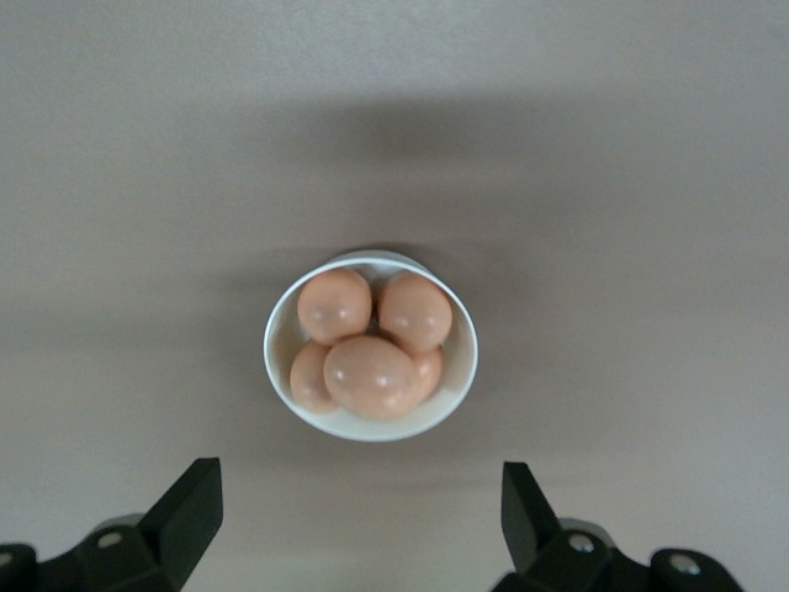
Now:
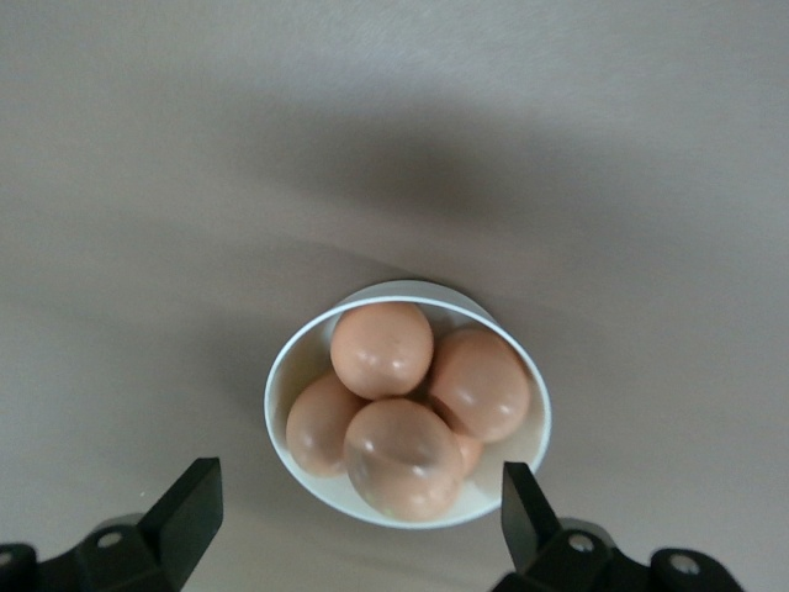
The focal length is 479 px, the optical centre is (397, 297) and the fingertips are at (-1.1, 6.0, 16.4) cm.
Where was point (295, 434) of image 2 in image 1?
[298, 389]
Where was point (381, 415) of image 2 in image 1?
[344, 351]
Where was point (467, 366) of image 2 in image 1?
[400, 301]
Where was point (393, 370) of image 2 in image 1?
[342, 318]
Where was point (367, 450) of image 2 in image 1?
[340, 378]
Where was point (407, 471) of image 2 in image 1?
[374, 384]
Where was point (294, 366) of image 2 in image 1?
[282, 339]
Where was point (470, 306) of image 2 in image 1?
[396, 258]
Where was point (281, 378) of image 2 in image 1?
[276, 347]
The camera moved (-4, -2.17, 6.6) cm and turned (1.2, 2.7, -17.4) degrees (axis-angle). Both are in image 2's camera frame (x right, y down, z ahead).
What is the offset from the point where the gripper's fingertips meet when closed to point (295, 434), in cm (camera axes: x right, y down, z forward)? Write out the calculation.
In image 1: (298, 389)
Lens distortion: small
Without the rotation = (298, 389) rotated by (-1.2, -2.7, 17.4) degrees = (249, 363)
Parallax in y = 363 - 434 = -71 px
Pixels from centre = 363 - 297 = 66 px
Depth = (focal length * move down - pixels from centre * move ahead) / parallax = (479 * (-2.17) - 66 * 6.6) / (-71) = (-1039.43 - 435.6) / (-71) = -1475.03 / (-71) = 20.8 cm
Right of the camera = (x - centre x) * depth / focal length = (295 - 397) * 20.8 / 479 = -4.4 cm
Down from the camera = (y - centre y) * depth / focal length = (434 - 297) * 20.8 / 479 = 5.9 cm
Offset = (right, down, depth) - fingertips = (-4.4, 5.9, 20.8) - (-1.1, 6.0, 16.4) = (-3.3, -0.1, 4.4) cm
Between the fingers? no
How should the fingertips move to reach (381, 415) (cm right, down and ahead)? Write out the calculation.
In image 1: (344, 351)
Lens distortion: small
Without the rotation = (344, 351) rotated by (-1.2, -2.7, 17.4) degrees = (306, 340)
Parallax in x = 306 - 381 = -75 px
Pixels from centre = 306 - 397 = -91 px
Depth = (focal length * move right - pixels from centre * move ahead) / parallax = (479 * (-4) - (-91) * 6.6) / (-75) = (-1916 - (-600.6)) / (-75) = -1315.4 / (-75) = 17.5 cm
Right of the camera = (x - centre x) * depth / focal length = (381 - 397) * 17.5 / 479 = -0.6 cm
Down from the camera = (y - centre y) * depth / focal length = (415 - 297) * 17.5 / 479 = 4.3 cm
Offset = (right, down, depth) - fingertips = (-0.6, 4.3, 17.5) - (-1.1, 6.0, 16.4) = (0.5, -1.7, 1.1) cm
Between the fingers? maybe
